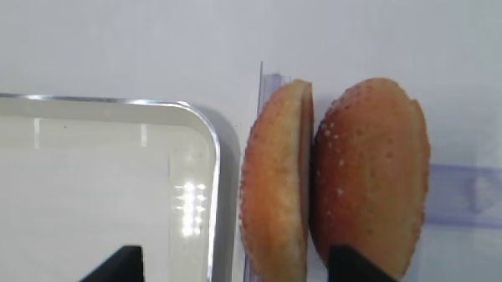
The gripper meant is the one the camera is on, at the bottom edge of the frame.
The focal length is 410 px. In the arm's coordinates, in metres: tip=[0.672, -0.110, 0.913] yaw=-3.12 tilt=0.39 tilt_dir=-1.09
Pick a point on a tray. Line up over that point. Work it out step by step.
Tray: pixel (97, 175)
Going straight down, the gripper lands at: (251, 250)
Error right in the image ≈ -0.109 m
Error up in the image ≈ 0.027 m
Image right, in the arm's axes = (cos(yaw), sin(yaw)) = (cos(-3.12), sin(-3.12)) = (-1.000, -0.022)
Image up, in the arm's axes = (-sin(yaw), cos(yaw)) = (0.022, -1.000)
Move = error right · image right + error up · image up = -0.109 · (-1.000, -0.022) + 0.027 · (0.022, -1.000) = (0.110, -0.025) m
Goal = tip + move = (0.672, -0.110) + (0.110, -0.025) = (0.782, -0.135) m
Length of the move = √(0.110² + (-0.025)²) = 0.113 m
Lined up to begin with (within 0.02 m)? 0.113 ≥ 0.02, so no
